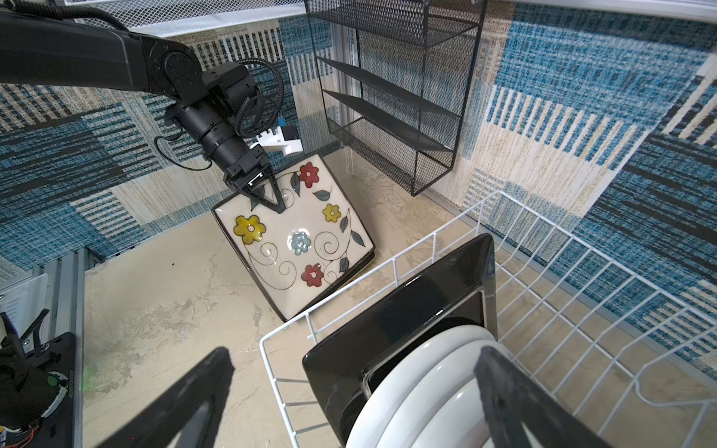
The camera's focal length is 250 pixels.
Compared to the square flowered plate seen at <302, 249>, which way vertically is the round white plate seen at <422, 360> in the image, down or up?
Down.

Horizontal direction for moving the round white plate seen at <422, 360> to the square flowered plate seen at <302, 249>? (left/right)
Left.

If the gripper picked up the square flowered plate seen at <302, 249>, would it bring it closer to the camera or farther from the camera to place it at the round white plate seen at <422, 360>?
Closer.

